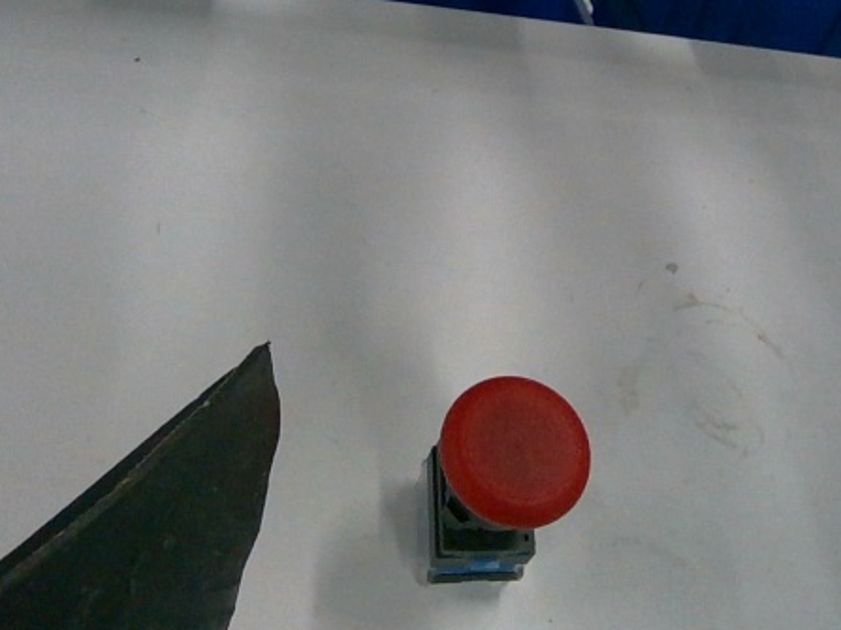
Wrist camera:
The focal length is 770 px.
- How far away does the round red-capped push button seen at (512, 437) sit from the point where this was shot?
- ~18.9 cm
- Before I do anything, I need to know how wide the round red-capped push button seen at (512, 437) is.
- ~3.7 cm
